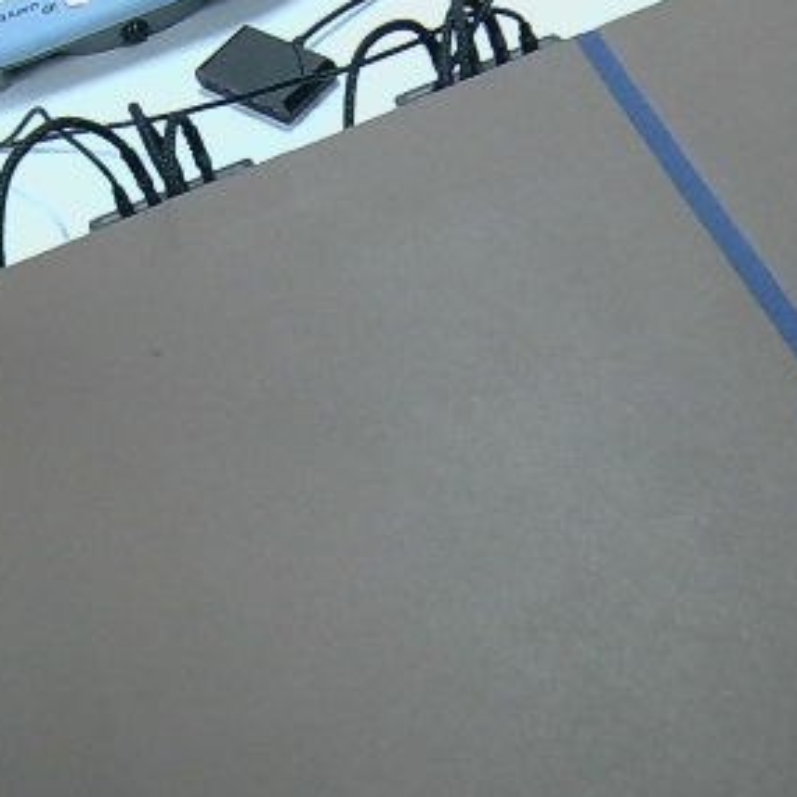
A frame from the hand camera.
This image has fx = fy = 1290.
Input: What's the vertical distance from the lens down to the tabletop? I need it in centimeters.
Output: 37.0 cm.
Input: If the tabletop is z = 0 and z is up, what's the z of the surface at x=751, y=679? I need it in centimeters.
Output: 0.0 cm.
